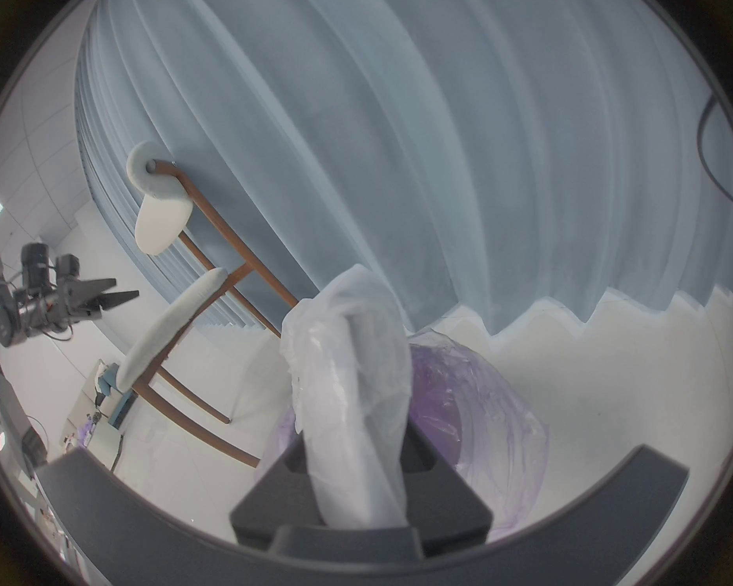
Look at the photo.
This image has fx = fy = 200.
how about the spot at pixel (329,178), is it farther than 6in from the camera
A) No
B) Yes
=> B
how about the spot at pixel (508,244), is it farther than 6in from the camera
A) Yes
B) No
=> A
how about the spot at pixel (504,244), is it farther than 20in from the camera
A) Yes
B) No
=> B
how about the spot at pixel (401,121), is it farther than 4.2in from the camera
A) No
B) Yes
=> B
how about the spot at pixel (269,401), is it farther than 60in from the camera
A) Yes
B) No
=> B
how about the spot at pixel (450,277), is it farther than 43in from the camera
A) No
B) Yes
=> A
